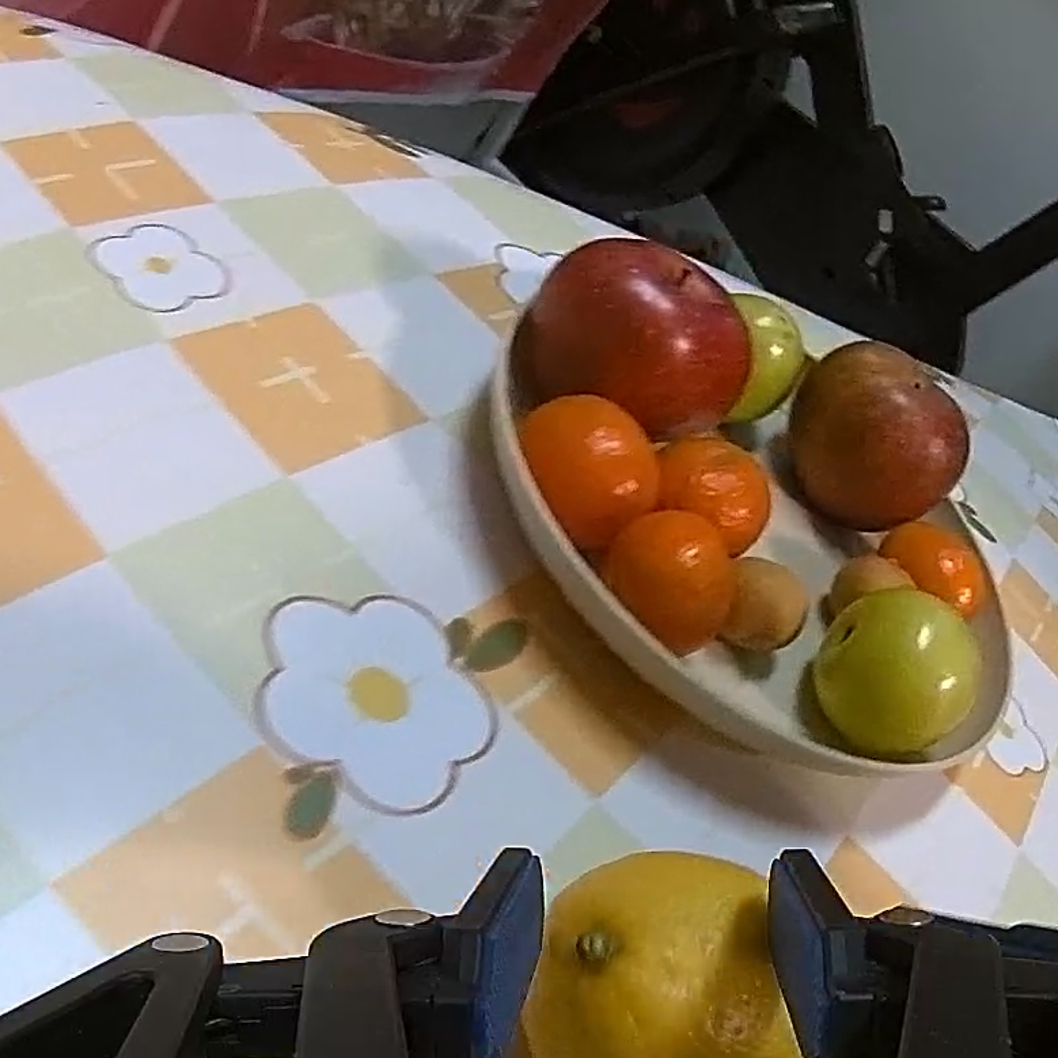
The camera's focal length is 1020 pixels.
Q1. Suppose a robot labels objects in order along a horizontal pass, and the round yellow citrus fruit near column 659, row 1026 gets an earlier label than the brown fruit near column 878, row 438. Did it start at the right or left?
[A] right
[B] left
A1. [B] left

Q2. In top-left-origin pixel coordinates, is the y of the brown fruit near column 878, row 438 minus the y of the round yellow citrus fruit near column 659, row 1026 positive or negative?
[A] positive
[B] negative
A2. [B] negative

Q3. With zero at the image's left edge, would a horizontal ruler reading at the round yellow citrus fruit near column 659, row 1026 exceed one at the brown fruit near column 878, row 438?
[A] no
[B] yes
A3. [A] no

